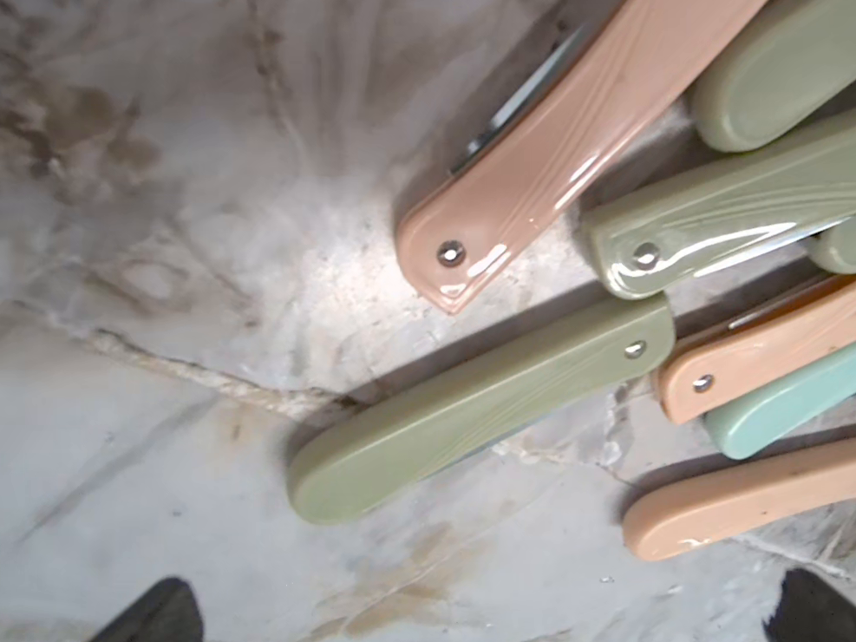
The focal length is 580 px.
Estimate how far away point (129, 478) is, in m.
0.13
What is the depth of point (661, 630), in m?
0.22
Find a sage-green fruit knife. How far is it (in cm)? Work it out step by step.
Position in the image: (604, 343)
Edge pixels: (289, 498), (669, 309)
Size in the image = √((669 − 289)² + (498 − 309)²) = 424 px
Physical size ≈ 9.6 cm
Depth = focal length × physical size ÷ size in the image = 580 × 9.6 ÷ 424 = 13.1 cm
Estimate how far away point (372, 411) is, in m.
0.14
